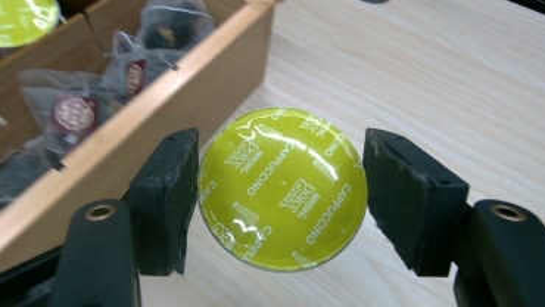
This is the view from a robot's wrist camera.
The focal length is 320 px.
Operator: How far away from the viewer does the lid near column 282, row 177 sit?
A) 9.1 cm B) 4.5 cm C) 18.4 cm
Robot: A)
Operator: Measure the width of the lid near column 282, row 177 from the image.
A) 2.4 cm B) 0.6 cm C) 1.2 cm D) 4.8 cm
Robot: D)
